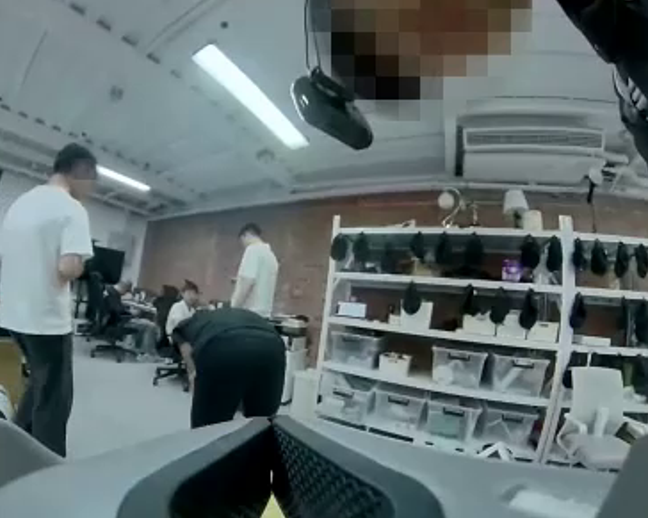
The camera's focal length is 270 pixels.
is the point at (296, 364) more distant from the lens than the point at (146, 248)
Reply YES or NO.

NO.

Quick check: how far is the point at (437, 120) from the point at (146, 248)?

The distance is about 5.38 metres.

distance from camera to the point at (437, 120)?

Close to 2.35 metres.

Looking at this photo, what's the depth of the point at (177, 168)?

Its depth is about 3.41 metres.

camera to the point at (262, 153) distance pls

Somewhere near 2.46 metres.

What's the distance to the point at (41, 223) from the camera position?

Roughly 0.71 metres from the viewpoint.

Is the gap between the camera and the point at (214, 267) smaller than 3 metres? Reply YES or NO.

NO.

